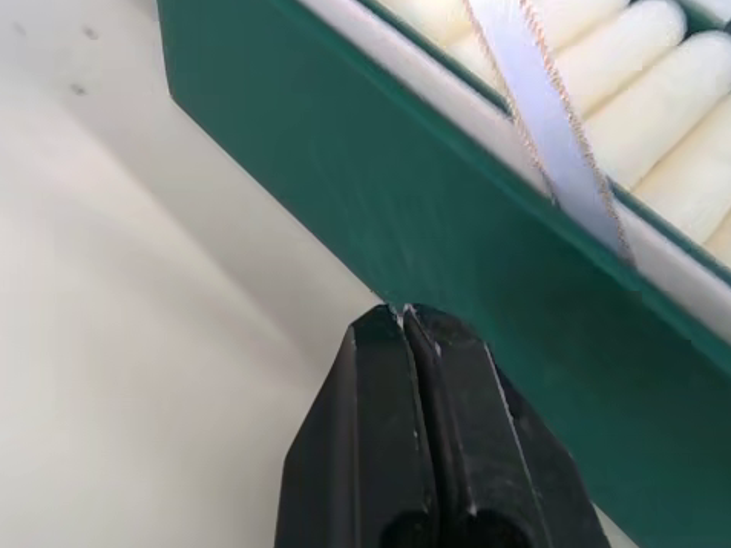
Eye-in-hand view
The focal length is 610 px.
**Question:** What is the depth value of the point at (250,48)? Give it in mm.
**Answer:** The point at (250,48) sits 125 mm from the camera.

**Question:** What is the depth value of the point at (520,86)? Give it in mm.
**Answer:** The point at (520,86) sits 102 mm from the camera.

**Question:** What is the depth value of the point at (374,239)? Give it in mm.
**Answer:** The point at (374,239) sits 131 mm from the camera.

**Question:** What is the depth value of the point at (498,447)? Give it in mm.
**Answer:** The point at (498,447) sits 62 mm from the camera.

**Question:** What is the depth value of the point at (146,241)? Give it in mm.
**Answer:** The point at (146,241) sits 148 mm from the camera.

